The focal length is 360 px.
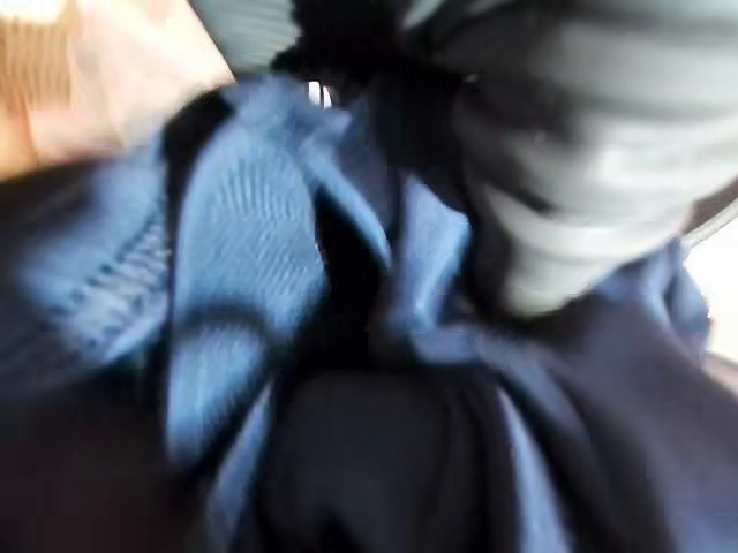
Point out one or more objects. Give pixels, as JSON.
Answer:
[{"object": "blue cloth", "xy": [265, 300]}]

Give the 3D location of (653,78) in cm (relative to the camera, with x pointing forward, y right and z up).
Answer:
(8.6, 6.6, 5.3)

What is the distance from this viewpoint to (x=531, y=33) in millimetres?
92

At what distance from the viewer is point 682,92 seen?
8.6 cm

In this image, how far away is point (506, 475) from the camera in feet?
0.232

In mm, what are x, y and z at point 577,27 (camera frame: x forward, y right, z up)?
(88, 49, 66)

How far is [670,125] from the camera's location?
0.091 metres

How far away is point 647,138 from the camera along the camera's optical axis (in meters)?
0.093

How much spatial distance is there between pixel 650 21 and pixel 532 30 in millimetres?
26

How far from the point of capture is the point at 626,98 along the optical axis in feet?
0.293

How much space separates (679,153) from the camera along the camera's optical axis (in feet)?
0.311

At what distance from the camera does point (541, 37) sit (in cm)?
9.1
